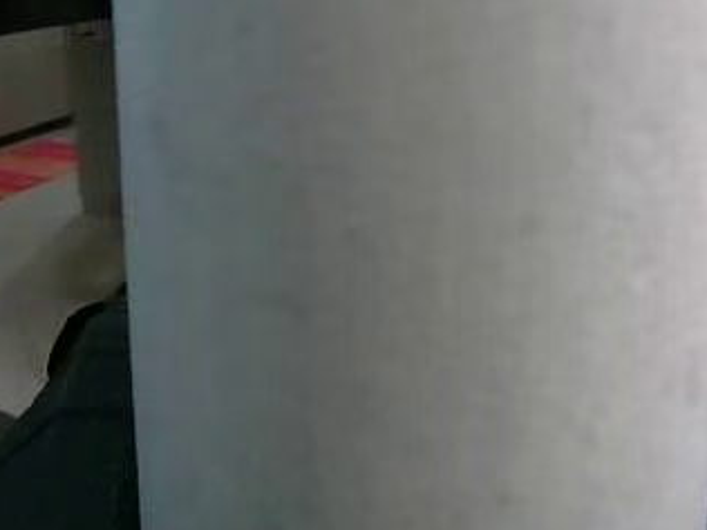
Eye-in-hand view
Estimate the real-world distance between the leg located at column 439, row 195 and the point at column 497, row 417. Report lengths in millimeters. About 13 millimeters.
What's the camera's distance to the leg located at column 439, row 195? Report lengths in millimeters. 50 millimeters from the camera.
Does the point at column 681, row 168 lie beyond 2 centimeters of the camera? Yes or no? yes
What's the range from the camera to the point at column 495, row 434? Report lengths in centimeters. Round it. Roughly 5 centimeters from the viewpoint.
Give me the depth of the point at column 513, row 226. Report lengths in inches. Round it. Depth: 2 inches.
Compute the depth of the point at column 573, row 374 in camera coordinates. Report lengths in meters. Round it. Around 0.05 meters.
